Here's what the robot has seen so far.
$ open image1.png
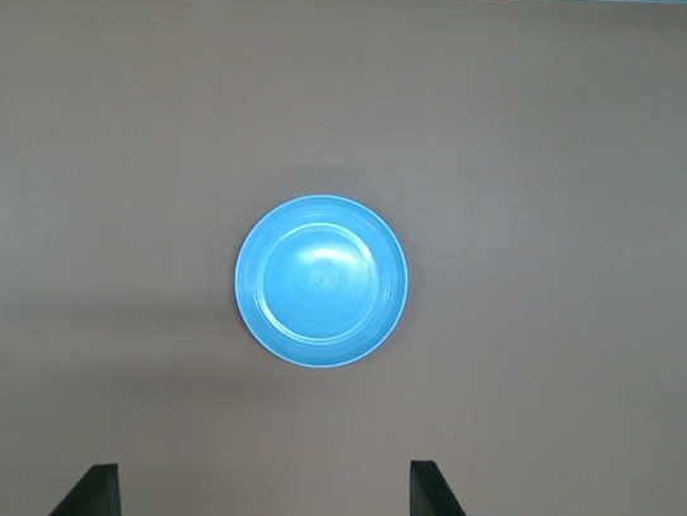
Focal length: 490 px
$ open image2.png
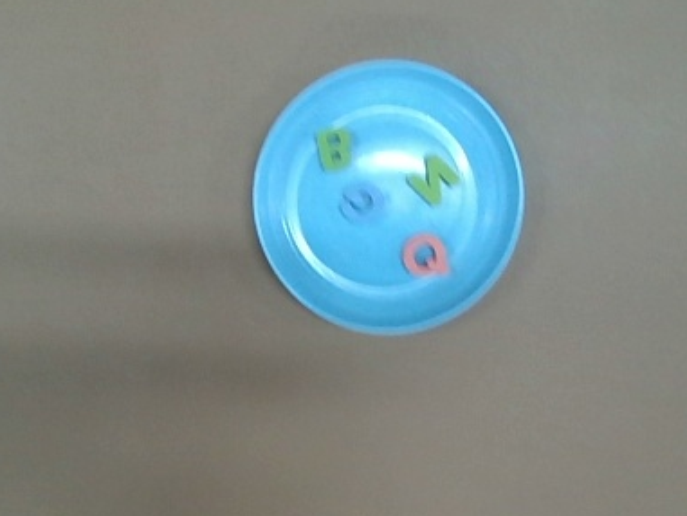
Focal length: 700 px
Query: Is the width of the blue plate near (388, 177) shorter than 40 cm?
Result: yes
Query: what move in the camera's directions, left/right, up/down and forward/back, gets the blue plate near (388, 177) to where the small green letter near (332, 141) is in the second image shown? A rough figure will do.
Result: 4 cm left, 3 cm up, 0 cm back
